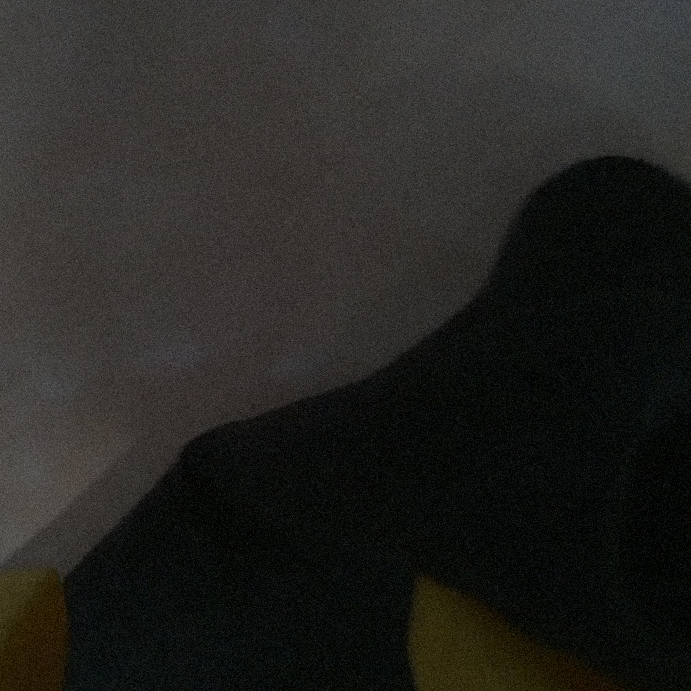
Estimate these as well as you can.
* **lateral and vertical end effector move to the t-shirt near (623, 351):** Right: 36mm / up: 39mm.
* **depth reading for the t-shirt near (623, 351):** 72mm.
